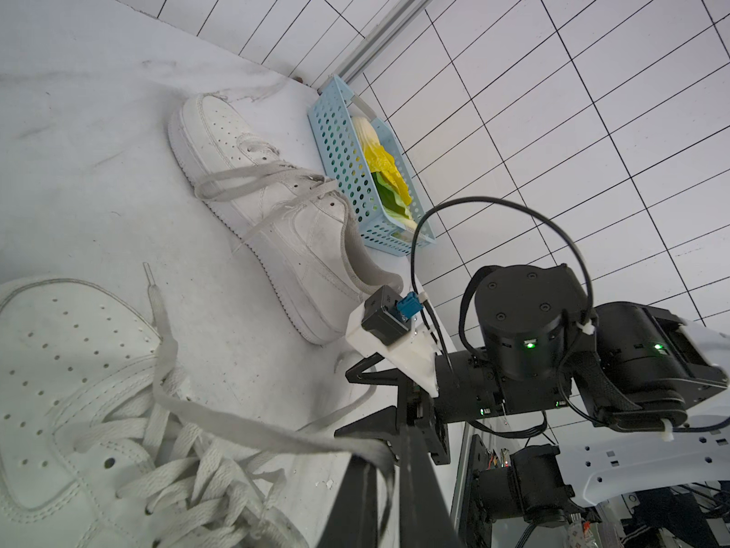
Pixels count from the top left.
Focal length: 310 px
range to the blue basket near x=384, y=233 from gripper tips = 16.5 inches
range to the shoe near x=284, y=208 from gripper tips = 9.0 inches
